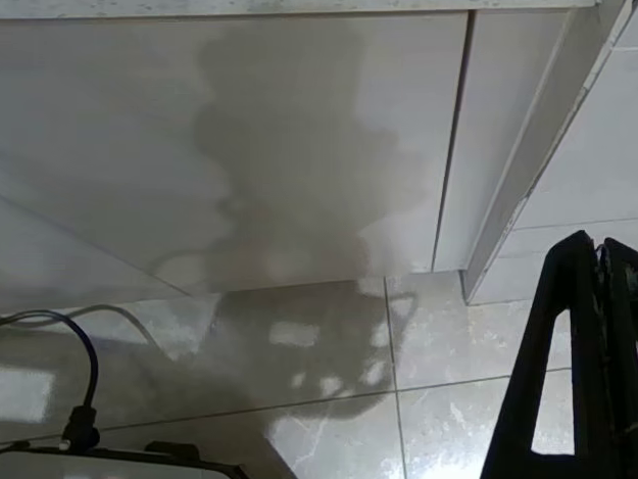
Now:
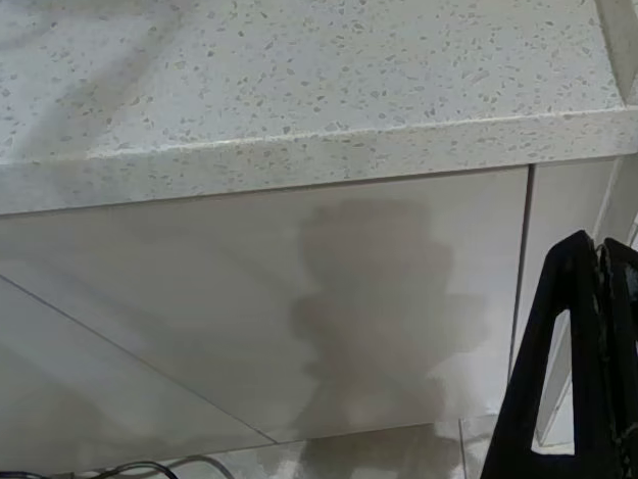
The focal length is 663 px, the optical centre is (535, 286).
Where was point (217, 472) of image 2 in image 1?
[127, 322]
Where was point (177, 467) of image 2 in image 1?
[79, 316]
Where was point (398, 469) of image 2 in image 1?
[320, 324]
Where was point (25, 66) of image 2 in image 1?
out of view
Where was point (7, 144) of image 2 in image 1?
out of view
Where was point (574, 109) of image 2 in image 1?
out of view
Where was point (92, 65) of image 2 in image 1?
out of view
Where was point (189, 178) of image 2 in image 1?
out of view
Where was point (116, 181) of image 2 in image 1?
out of view
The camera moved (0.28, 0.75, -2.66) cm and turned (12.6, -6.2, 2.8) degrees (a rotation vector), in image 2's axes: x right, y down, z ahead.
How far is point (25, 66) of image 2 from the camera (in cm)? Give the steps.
Same point in image 1: out of view, so can't triangulate
Estimated depth ≈ 29.5 cm
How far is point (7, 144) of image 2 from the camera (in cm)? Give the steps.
Same point in image 1: out of view, so can't triangulate
Estimated depth ≈ 27.8 cm
